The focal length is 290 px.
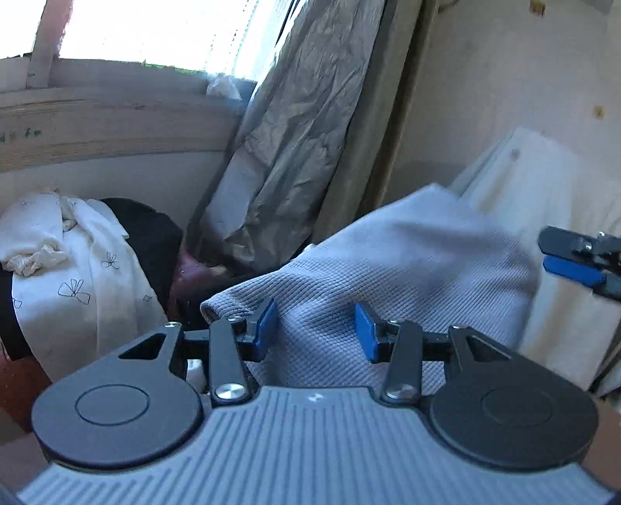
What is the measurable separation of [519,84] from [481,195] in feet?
1.704

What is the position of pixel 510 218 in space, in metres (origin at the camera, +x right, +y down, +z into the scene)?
(0.546, -0.084, 0.680)

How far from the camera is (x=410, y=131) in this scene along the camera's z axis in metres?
0.968

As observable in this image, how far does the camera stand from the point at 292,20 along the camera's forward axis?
0.583 metres

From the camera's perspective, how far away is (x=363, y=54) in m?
0.690

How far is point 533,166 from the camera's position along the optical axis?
634mm

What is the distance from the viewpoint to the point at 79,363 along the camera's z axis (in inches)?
9.08

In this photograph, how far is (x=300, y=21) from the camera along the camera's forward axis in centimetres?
59.1

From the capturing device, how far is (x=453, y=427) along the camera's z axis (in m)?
0.050

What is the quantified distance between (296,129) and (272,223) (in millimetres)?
270

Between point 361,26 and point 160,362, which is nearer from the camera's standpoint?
point 160,362

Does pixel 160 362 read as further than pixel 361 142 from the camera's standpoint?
No

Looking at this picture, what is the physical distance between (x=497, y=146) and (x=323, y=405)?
3.130 ft

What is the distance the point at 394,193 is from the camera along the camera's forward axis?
1041mm

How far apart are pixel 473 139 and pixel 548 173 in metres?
0.332

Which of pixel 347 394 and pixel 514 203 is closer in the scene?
pixel 347 394

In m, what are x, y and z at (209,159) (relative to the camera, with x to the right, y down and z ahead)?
(-0.266, -0.224, 0.681)

